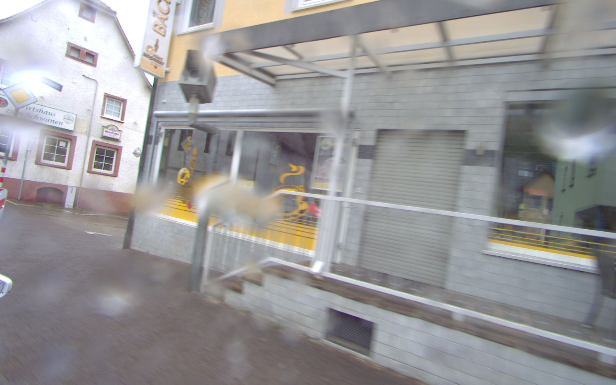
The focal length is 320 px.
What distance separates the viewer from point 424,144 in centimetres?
453

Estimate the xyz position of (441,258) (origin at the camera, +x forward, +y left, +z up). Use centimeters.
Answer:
(429, -179, -75)

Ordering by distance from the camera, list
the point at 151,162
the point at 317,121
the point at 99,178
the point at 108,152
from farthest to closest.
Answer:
the point at 108,152 > the point at 99,178 > the point at 151,162 > the point at 317,121

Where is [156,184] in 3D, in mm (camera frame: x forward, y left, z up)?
(7378, 3571, 369)

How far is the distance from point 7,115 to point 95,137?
3.31m

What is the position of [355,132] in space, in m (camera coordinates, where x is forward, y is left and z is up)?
(4.92, -0.72, 1.03)

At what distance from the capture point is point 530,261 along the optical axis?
369 cm

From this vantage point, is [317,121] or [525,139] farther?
[525,139]

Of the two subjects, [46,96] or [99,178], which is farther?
[99,178]

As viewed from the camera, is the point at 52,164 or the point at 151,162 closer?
the point at 151,162

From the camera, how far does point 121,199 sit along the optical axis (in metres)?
17.3

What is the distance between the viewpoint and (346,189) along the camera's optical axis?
4.86 metres

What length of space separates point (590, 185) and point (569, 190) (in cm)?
40

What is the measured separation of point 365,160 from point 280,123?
167 centimetres

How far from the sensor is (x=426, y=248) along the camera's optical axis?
438cm

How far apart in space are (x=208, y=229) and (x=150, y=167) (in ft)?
12.1

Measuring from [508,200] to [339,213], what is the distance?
21.2 feet

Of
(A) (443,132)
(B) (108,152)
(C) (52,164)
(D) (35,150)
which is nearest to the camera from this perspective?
(A) (443,132)

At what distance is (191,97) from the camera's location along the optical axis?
168 inches

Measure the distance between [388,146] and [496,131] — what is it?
4.64 feet

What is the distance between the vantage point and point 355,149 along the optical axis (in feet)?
16.3

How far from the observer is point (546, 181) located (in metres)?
7.79

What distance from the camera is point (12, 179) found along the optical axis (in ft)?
46.4
